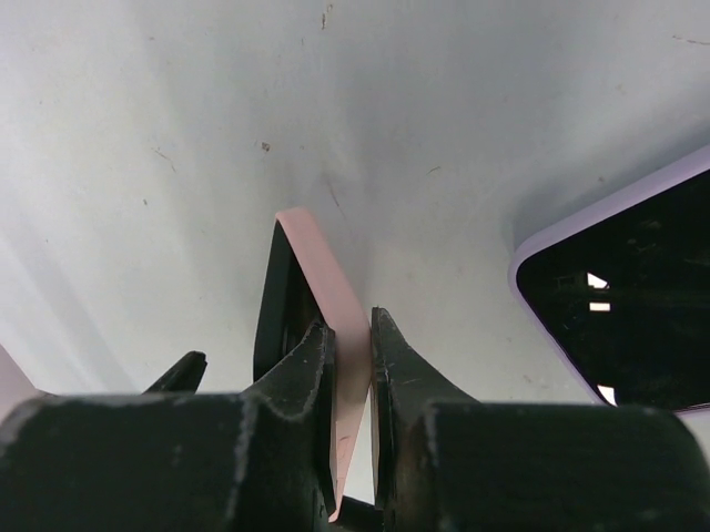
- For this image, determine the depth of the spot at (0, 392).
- Roughly 23.8 inches from the viewpoint.
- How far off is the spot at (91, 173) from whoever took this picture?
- 10.0 inches or so.
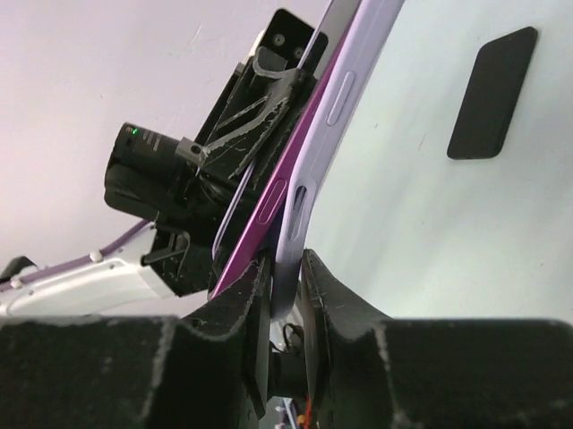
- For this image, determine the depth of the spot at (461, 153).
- Roughly 15.9 inches from the viewpoint.
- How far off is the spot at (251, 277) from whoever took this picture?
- 4.3 inches or so.
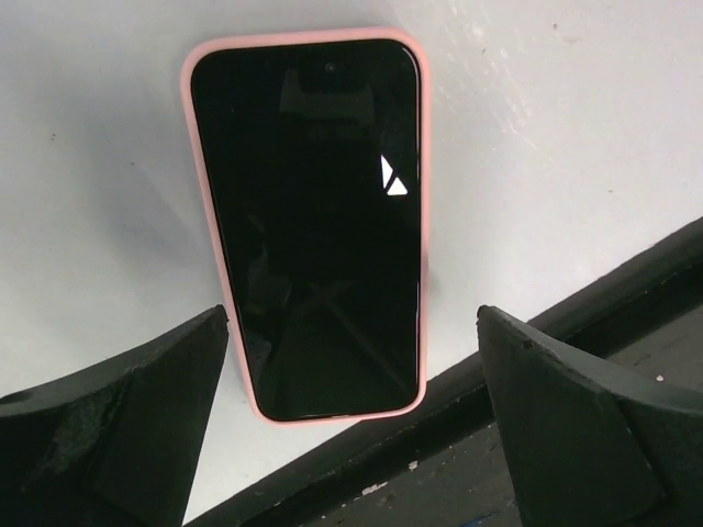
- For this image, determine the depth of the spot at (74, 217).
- Roughly 5.9 inches from the viewpoint.
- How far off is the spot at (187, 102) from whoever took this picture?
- 5.1 inches or so.
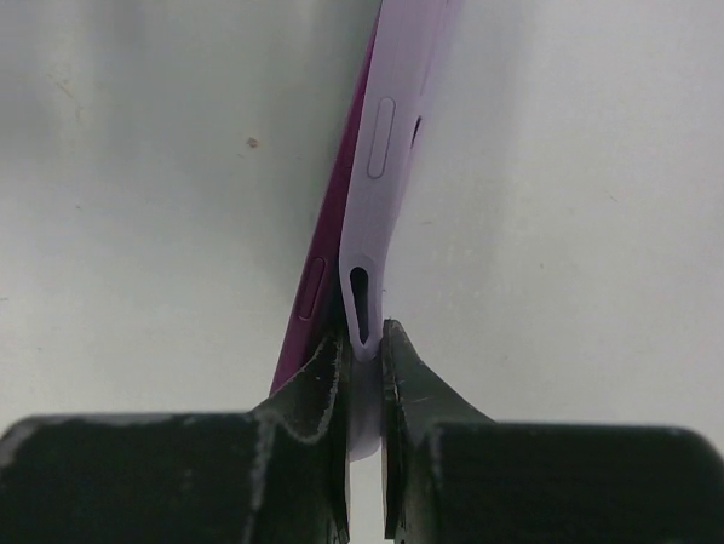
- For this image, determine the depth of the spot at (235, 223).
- Roughly 7.5 inches from the viewpoint.
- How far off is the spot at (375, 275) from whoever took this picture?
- 4.8 inches or so.
